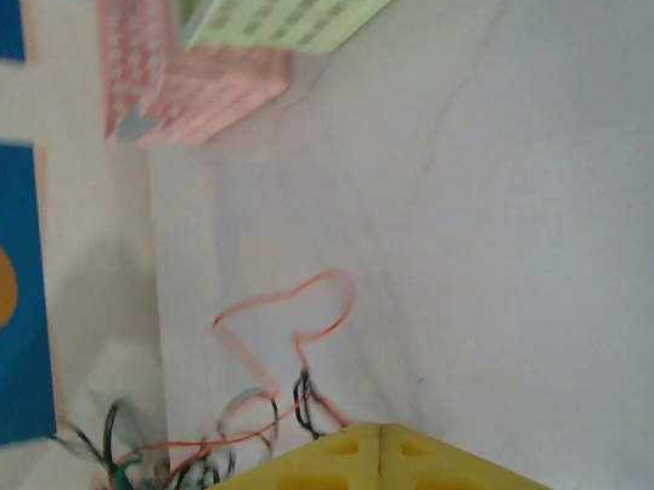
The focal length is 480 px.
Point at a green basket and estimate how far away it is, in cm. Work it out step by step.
Location: (309, 20)
Opposite edges: (179, 19), (368, 19)
Apparent span = 368 - 179 = 189 px
True span ≈ 9.3 cm
Depth = focal length · true span / apparent span = 480 · 9.3 / 189 = 23.6 cm
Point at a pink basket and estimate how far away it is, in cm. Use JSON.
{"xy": [165, 93], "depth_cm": 28.1}
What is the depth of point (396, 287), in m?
0.24
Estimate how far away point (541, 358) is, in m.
0.17
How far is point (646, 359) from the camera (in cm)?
14.4
